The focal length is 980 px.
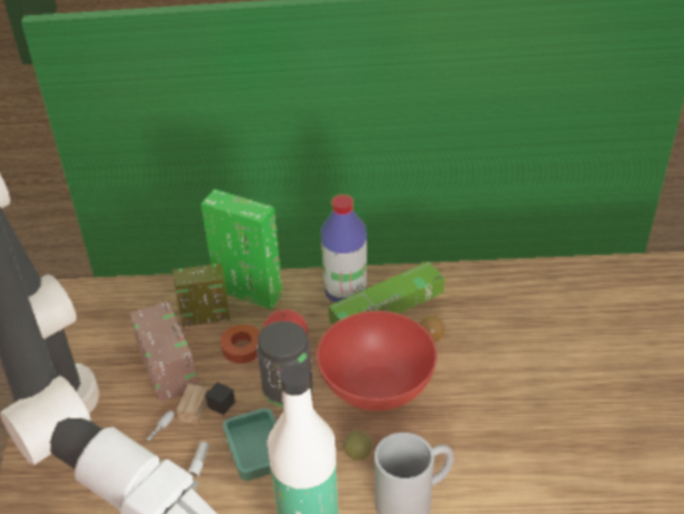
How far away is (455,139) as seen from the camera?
1740 mm

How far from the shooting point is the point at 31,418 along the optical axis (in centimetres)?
107.4

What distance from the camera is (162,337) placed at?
138.8 cm

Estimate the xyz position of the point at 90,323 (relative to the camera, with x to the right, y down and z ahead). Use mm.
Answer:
(-395, 104, 1515)

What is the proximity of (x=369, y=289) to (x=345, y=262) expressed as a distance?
0.212 feet

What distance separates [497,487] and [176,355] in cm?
46.9

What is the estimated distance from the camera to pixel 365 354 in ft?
4.715

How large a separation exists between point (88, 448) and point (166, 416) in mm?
297

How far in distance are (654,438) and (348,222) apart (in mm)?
511

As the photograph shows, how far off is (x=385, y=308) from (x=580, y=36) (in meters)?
0.544

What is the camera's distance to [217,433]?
135.0cm

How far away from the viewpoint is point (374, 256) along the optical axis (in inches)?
75.51

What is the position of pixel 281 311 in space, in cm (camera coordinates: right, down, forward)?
(-8.9, 8.1, 143.8)

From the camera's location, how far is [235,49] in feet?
5.259

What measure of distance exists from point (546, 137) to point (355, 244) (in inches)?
18.95

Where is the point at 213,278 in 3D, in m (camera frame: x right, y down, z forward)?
(-0.191, 0.031, 1.453)

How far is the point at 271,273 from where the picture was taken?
1.486 metres

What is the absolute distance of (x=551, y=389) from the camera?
1.395 metres
